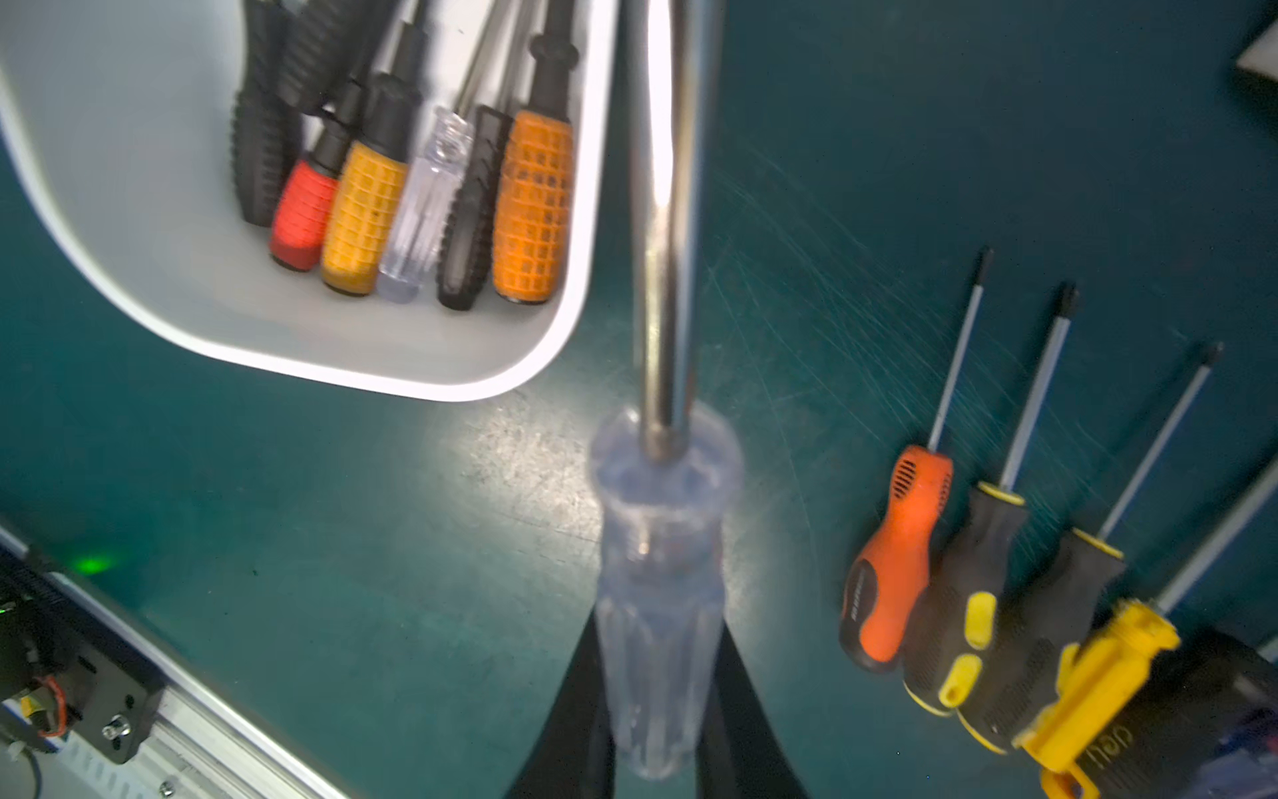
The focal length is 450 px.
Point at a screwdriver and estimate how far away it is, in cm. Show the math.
Pixel: (952, 620)
Edge pixels: (922, 706), (1074, 286)
Span in pixels = √((1074 - 922)² + (706 - 286)²) = 447 px
Actual span ≈ 15.3 cm
Depth = focal length · actual span / span in pixels = 450 · 15.3 / 447 = 15.4 cm
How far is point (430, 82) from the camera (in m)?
0.17
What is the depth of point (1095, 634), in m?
0.17
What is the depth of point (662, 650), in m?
0.07
